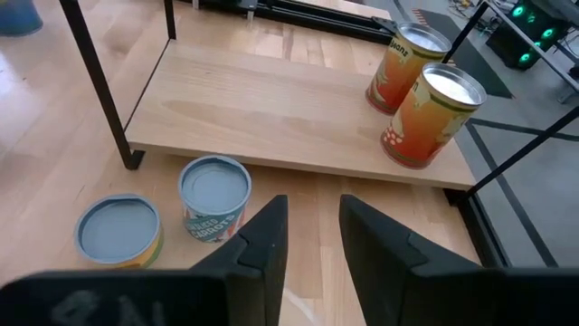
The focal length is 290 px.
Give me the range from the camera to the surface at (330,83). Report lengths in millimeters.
423 millimeters
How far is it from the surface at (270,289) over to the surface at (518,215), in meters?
1.960 meters
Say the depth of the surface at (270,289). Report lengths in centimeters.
6.6 centimeters
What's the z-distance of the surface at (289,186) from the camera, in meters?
0.349 meters
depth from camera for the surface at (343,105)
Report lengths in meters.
0.396 meters
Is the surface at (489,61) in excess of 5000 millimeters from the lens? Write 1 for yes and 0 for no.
0
